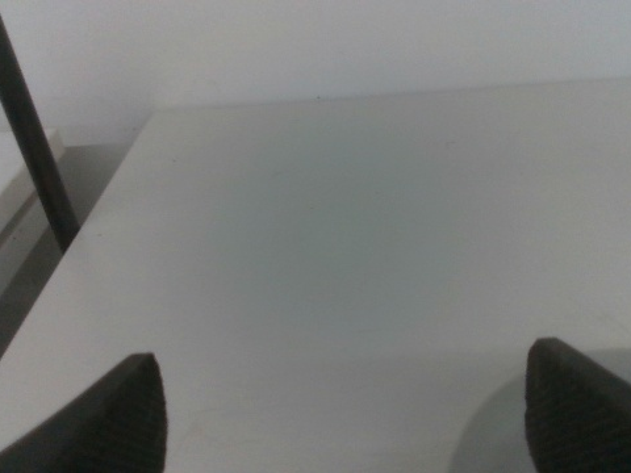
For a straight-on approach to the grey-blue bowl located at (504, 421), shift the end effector 0.072 meters right and 0.104 meters down.
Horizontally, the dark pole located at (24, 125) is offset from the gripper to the left.
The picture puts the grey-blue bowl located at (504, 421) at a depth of 0.266 meters.
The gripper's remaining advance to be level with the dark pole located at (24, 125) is 0.309 meters.
